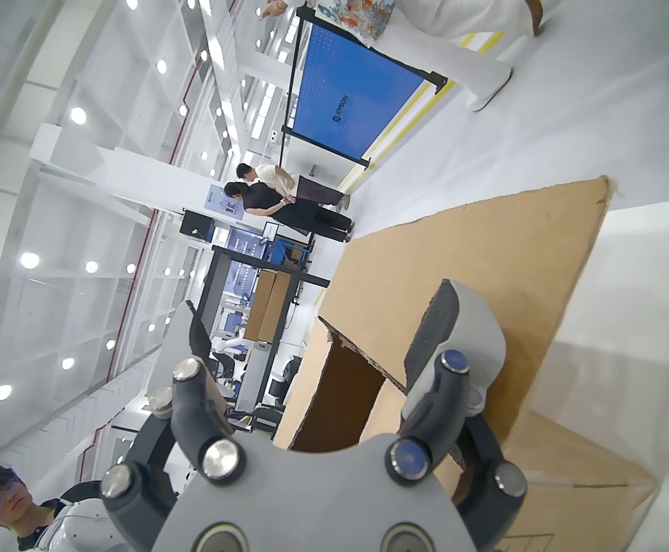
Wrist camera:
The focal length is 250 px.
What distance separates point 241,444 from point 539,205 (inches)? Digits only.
6.0
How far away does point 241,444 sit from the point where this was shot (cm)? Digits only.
5.7
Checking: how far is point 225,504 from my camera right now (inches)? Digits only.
1.9
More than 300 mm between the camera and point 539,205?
no
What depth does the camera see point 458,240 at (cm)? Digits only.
16.1
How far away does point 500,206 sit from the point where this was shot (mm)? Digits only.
141
